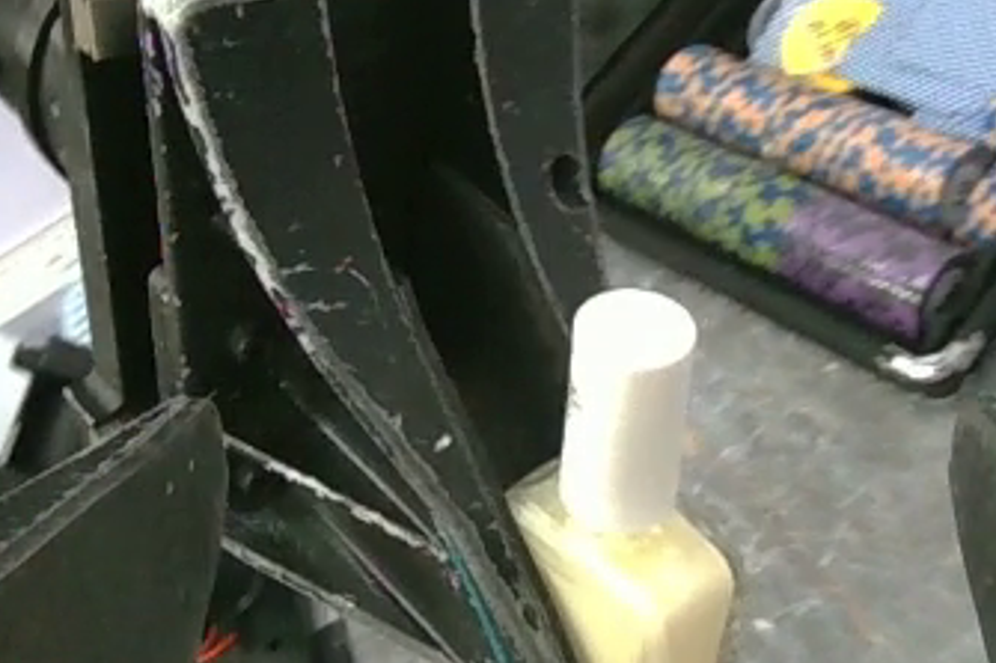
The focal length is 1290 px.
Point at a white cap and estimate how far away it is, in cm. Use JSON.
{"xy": [631, 322], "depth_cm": 16.2}
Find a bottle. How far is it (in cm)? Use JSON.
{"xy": [631, 566], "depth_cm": 17.4}
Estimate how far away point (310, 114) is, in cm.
17.1
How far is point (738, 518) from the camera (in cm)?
49.4
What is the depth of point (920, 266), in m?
0.468
